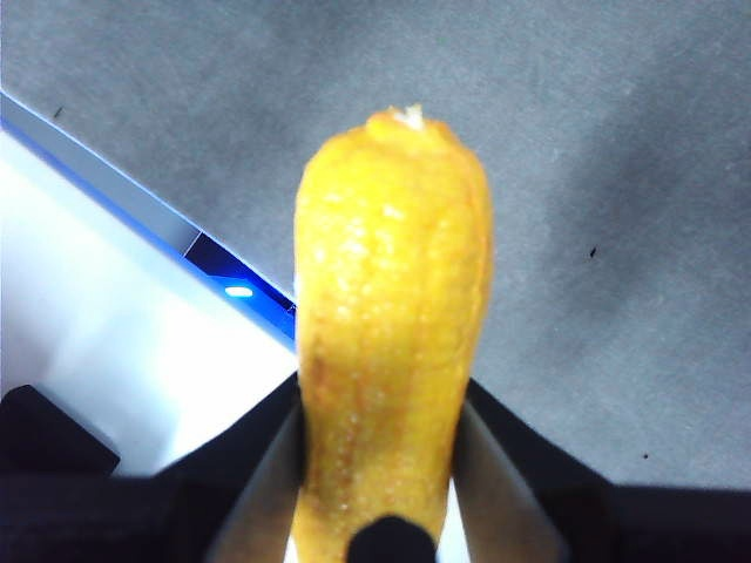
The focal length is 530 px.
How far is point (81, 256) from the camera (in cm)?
35.3
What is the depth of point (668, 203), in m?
0.311
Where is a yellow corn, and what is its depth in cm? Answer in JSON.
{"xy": [387, 353], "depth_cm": 9.6}
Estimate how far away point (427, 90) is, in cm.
32.2
